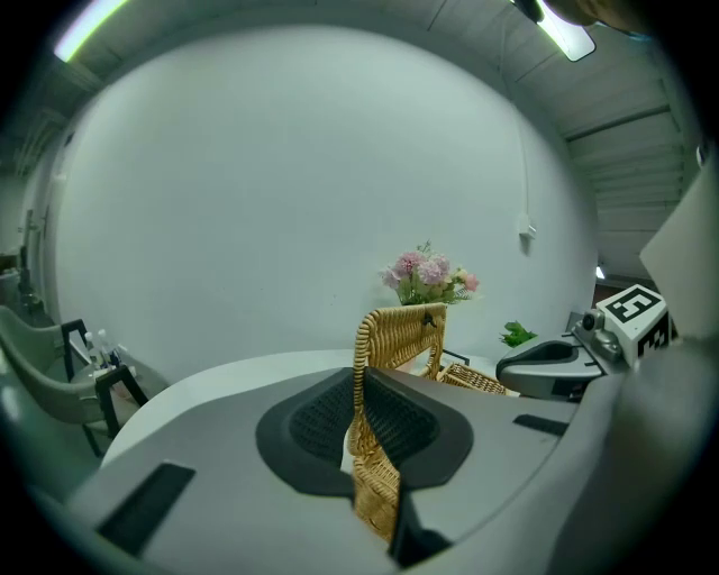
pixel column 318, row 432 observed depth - 6.7 centimeters
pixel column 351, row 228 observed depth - 46.9 centimeters
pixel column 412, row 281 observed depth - 33.6 centimeters
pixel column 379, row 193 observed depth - 46.6 centimeters
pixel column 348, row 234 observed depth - 47.0 centimeters
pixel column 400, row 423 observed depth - 7.1 centimeters
